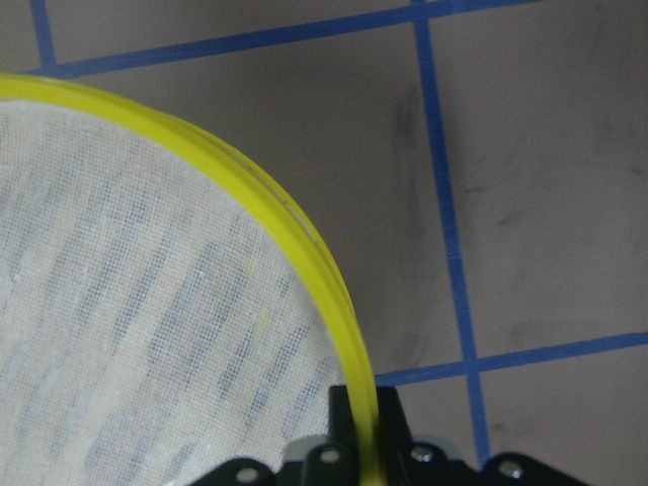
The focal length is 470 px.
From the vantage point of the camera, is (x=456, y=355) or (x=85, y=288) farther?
(x=456, y=355)

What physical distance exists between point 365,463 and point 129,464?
0.098 m

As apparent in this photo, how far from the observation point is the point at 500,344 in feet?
1.054

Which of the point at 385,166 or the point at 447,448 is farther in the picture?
the point at 385,166

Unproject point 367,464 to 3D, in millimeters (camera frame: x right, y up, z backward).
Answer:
(11, -66, -137)

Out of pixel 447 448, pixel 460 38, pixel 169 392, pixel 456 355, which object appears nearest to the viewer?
pixel 447 448

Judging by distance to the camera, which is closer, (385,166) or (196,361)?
(196,361)

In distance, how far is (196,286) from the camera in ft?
0.543

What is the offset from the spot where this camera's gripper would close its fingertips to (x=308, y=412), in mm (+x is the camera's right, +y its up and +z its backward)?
(-18, 0, -3)

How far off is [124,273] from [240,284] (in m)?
0.045

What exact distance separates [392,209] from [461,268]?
62mm

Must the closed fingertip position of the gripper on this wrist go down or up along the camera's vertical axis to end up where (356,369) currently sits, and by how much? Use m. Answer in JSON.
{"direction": "up", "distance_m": 0.023}

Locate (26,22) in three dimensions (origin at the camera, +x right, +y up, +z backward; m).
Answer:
(-0.194, 0.139, -0.297)

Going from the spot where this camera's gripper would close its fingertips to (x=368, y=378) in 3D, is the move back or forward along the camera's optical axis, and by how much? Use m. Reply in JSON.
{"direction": "back", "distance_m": 0.024}

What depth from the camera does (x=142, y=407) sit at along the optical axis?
17.8 cm

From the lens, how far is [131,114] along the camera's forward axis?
118 mm

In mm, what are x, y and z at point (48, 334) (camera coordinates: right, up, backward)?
(-107, -36, -177)

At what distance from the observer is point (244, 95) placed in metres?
0.303

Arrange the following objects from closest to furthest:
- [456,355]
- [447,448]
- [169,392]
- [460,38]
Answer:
1. [447,448]
2. [169,392]
3. [460,38]
4. [456,355]

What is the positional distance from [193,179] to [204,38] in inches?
7.27

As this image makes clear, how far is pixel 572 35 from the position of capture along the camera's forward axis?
302 millimetres

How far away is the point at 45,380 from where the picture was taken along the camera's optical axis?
0.179 metres

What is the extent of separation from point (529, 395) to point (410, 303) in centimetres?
10.6

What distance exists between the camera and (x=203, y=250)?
0.531ft

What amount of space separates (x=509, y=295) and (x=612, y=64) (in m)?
0.165

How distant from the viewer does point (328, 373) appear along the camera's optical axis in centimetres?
15.9

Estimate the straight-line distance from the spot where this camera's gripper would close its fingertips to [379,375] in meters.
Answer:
0.168
